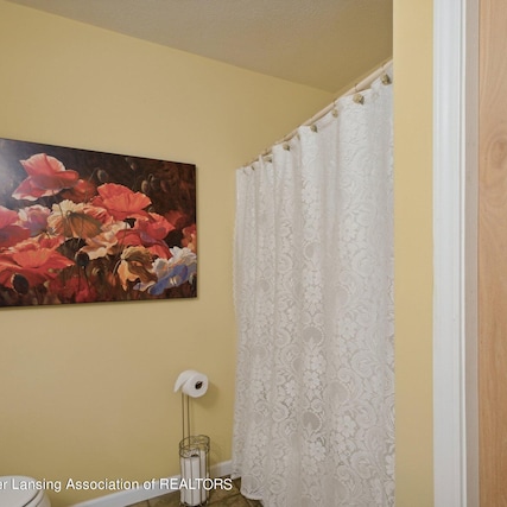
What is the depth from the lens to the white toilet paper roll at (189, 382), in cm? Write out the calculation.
Edges: (174, 384), (208, 384)
True span across the line of sight ≈ 18.0 cm
Apparent span = 208 − 174 = 34 px
Focal length ≈ 330 px
Distance from the camera = focal length × true span ÷ apparent span = 330 × 18.0 ÷ 34 = 174.7 cm
